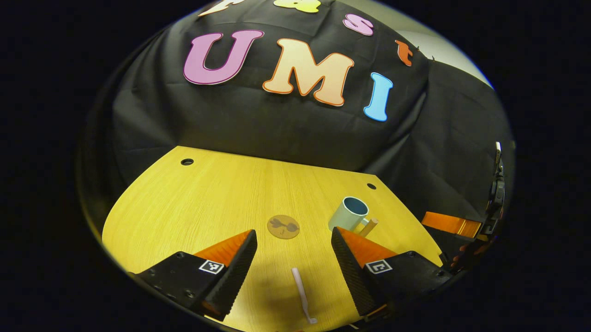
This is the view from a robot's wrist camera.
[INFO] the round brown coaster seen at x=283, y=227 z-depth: 363 millimeters
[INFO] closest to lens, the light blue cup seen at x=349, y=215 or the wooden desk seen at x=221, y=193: the light blue cup
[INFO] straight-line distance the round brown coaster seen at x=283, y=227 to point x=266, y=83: 557 millimeters
